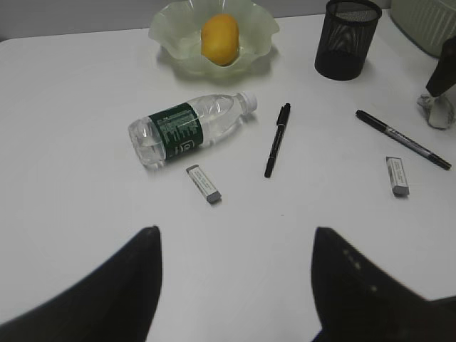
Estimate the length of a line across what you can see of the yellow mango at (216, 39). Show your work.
Real size ≈ 6.0 cm
Edges: (201, 39), (238, 39)
Size in pixels = 238 - 201 = 37 px
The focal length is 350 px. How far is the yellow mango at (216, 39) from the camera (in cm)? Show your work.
Distance from the camera = focal length × real size / size in pixels = 350 × 6.0 / 37 = 56.8 cm
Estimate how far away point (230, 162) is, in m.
0.456
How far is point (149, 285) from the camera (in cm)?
10.5
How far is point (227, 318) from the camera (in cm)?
32.9
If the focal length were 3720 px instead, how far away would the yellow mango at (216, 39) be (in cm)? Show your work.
Distance from the camera = focal length × real size / size in pixels = 3720 × 6.0 / 37 = 603.2 cm
